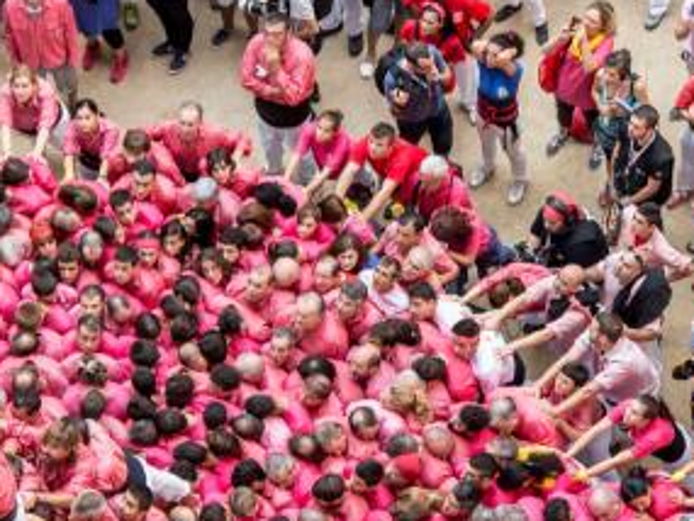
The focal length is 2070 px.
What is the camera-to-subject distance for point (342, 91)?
68.9 feet

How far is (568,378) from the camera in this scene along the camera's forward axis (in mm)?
16176

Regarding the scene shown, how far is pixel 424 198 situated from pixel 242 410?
3.21 metres

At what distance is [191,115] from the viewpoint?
17.6m

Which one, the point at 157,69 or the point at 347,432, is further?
the point at 157,69

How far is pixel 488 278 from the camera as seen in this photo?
55.8 feet

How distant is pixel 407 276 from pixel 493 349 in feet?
3.15

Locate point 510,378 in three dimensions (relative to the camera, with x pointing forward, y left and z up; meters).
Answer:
(16.30, -1.27, -0.93)

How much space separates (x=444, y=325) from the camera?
53.9ft

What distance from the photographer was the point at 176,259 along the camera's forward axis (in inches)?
665

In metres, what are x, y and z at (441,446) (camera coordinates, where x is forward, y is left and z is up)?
(15.17, -0.69, -1.37)

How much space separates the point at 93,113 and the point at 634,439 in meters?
5.64

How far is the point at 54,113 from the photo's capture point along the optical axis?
18.5 meters

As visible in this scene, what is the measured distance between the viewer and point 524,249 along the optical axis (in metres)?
18.1

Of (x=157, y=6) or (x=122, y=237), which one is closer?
(x=122, y=237)

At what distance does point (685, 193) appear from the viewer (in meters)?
19.2

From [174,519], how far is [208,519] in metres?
0.49

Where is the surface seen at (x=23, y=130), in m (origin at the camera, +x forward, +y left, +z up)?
(18.68, 2.94, 1.19)

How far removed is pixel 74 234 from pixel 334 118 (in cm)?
257

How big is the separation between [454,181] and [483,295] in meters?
1.20
